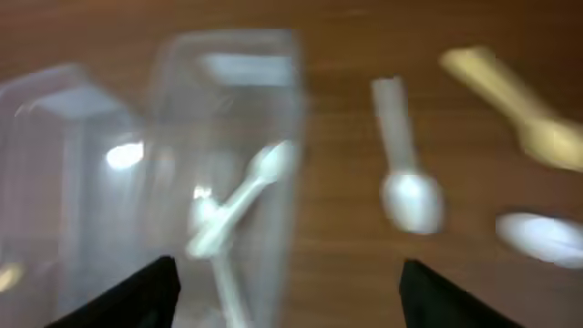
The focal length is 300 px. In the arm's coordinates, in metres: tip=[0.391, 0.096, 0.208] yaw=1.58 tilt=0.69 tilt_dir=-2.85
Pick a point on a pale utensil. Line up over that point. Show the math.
Pale utensil: at (410, 189)
Where the gripper would land: (336, 244)
Offset right in the picture ≈ 0.075 m
Offset up in the picture ≈ 0.053 m
Picture right, in the arm's axes = (cos(yaw), sin(yaw)) = (cos(1.58), sin(1.58)) = (-0.009, 1.000)
Picture up, in the arm's axes = (-sin(yaw), cos(yaw)) = (-1.000, -0.009)
Move = offset right · picture right + offset up · picture up = 0.075 · (-0.009, 1.000) + 0.053 · (-1.000, -0.009) = (-0.054, 0.075) m
Target = tip + move = (0.391, 0.096) + (-0.054, 0.075) = (0.337, 0.171) m
Length of the move = √((-0.054)² + 0.075²) = 0.092 m
Already lined up (within 0.02 m)? 0.092 ≥ 0.02, so no
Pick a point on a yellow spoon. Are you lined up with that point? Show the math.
Yellow spoon: at (549, 135)
Where the gripper would land: (336, 244)
Offset right in the picture ≈ 0.204 m
Offset up in the picture ≈ 0.102 m
Picture right, in the arm's axes = (cos(yaw), sin(yaw)) = (cos(1.58), sin(1.58)) = (-0.009, 1.000)
Picture up, in the arm's axes = (-sin(yaw), cos(yaw)) = (-1.000, -0.009)
Move = offset right · picture right + offset up · picture up = 0.204 · (-0.009, 1.000) + 0.102 · (-1.000, -0.009) = (-0.104, 0.203) m
Target = tip + move = (0.391, 0.096) + (-0.104, 0.203) = (0.287, 0.299) m
Length of the move = √((-0.104)² + 0.203²) = 0.228 m
Lined up (within 0.02 m)? 0.228 ≥ 0.02, so no
